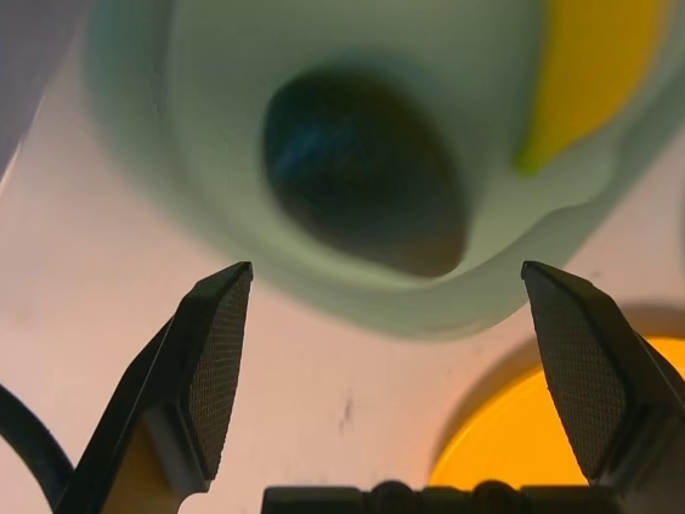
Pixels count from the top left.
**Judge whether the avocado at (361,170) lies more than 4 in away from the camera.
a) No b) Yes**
b

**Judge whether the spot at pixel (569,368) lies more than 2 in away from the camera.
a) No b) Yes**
b

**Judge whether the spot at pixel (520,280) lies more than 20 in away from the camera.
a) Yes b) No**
b

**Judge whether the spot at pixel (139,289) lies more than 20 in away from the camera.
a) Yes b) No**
b

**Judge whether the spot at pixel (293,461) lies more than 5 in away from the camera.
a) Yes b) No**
a

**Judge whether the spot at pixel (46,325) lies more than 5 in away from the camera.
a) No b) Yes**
b

